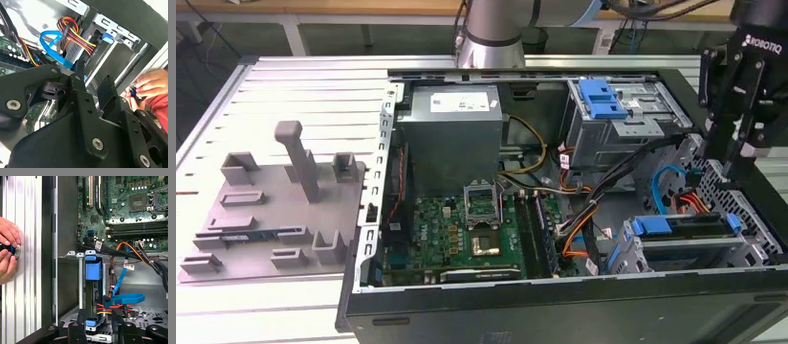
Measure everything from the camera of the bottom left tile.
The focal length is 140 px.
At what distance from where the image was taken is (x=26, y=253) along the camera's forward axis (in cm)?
41.0

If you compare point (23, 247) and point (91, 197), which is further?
point (23, 247)

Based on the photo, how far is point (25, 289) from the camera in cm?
43.5

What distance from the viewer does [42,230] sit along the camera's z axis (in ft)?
0.724

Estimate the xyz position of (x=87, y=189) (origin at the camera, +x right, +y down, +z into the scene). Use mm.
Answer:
(10, -195, 386)

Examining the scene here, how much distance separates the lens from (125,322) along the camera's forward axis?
0.115m

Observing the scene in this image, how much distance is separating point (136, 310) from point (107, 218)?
0.779 feet

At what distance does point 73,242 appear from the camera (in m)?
0.358

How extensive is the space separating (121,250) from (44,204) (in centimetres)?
18.3

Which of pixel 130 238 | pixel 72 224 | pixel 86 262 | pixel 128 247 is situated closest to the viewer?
pixel 86 262

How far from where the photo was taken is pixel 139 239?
332mm

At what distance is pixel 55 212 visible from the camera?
0.229 metres

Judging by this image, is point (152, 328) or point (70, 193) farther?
point (70, 193)

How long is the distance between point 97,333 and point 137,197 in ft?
1.029

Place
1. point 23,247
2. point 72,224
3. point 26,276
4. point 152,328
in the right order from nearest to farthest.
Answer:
point 152,328 < point 72,224 < point 26,276 < point 23,247

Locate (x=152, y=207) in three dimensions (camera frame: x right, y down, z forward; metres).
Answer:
(0.164, -0.126, 0.322)

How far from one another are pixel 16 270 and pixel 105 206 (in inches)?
13.51

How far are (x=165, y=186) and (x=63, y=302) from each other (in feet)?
1.151

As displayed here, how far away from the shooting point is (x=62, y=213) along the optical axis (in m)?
0.292

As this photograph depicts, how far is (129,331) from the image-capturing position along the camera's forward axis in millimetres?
98

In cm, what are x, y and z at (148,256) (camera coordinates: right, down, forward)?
(13.2, -0.7, 27.8)

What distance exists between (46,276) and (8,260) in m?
0.291

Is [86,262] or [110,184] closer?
[86,262]
